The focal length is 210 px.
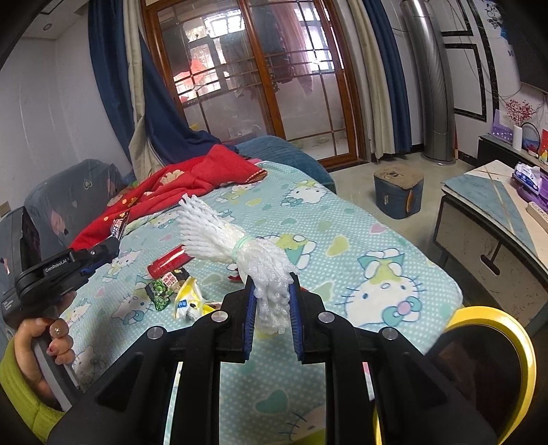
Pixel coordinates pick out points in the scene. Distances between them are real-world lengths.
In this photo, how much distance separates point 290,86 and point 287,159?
3.689 feet

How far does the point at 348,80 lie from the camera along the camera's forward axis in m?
1.590

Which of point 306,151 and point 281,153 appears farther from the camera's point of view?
point 306,151

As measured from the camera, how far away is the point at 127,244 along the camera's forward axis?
469 mm

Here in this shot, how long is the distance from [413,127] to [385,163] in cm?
58.6

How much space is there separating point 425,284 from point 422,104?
228.3 centimetres

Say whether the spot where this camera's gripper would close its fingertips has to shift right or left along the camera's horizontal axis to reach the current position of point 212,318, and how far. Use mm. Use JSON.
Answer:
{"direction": "left", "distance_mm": 25}

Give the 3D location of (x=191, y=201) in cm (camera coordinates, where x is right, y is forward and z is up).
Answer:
(-7.2, 17.7, 2.0)

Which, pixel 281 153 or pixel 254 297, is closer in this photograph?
pixel 254 297

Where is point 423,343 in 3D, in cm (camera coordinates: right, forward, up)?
(15.0, 14.3, -11.8)

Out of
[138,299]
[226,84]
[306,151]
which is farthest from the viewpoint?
[306,151]

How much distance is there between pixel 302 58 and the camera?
1.466m

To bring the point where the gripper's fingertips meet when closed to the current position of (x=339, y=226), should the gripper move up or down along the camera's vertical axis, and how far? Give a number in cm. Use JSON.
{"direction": "up", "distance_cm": 3.4}

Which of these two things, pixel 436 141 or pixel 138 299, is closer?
pixel 138 299

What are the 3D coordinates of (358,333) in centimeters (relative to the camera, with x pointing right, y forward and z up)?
(3.4, 7.1, -4.4)

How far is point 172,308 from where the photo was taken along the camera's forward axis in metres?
0.258

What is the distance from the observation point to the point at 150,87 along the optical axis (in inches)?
43.99

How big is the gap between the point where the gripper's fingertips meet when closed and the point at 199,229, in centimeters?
7.9

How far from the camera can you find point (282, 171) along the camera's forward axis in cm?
57.4

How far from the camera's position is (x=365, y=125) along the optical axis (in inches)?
68.11

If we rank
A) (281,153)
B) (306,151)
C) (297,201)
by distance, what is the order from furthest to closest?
(306,151), (281,153), (297,201)

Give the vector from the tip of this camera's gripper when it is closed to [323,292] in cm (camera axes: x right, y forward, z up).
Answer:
(5.9, 10.4, -4.3)

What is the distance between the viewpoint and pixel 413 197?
1029 millimetres

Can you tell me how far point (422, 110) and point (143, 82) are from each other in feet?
8.235

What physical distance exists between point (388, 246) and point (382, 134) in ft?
6.066

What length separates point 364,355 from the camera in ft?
0.209

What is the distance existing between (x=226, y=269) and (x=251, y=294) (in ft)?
0.730
